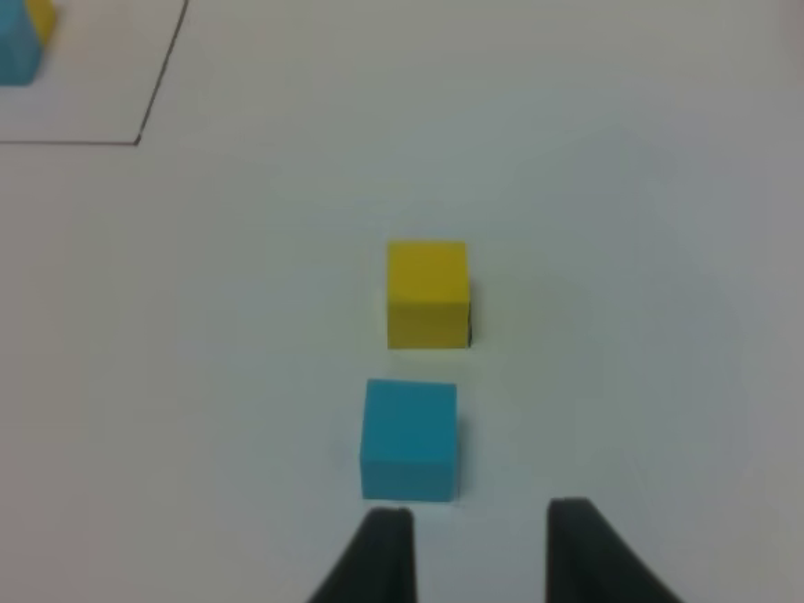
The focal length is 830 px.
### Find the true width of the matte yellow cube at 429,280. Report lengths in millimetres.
40

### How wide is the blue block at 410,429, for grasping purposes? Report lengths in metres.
0.040

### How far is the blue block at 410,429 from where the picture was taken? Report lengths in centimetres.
36.3

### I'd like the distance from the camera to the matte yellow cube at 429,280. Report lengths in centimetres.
41.2

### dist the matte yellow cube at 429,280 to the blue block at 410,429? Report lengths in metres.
0.085

